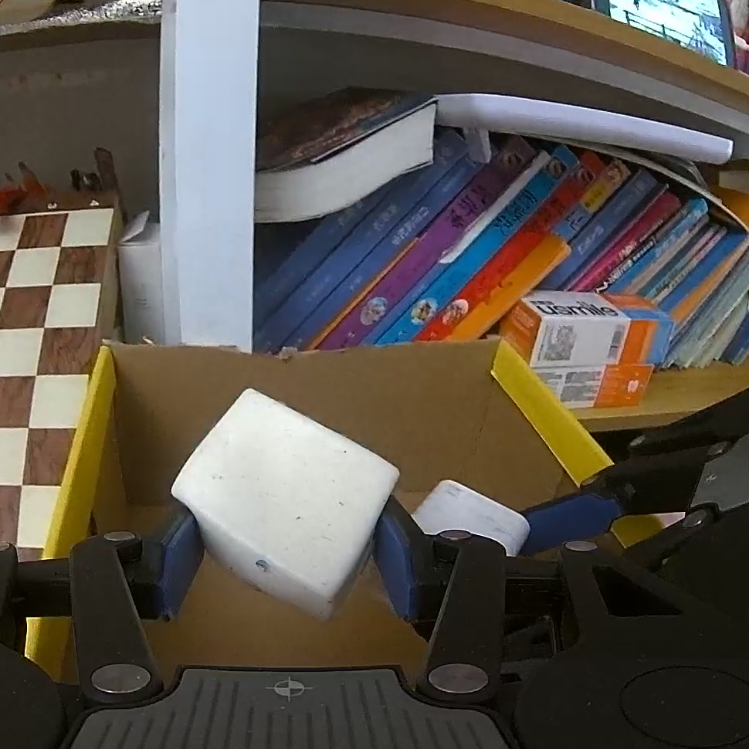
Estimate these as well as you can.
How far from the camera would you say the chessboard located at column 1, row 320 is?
30.2 centimeters
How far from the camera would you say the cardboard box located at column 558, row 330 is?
37.8 centimeters
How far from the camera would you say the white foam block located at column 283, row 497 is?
13.8 centimeters
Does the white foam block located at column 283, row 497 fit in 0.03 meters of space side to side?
nope
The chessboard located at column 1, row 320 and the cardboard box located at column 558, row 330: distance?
36.5 centimeters
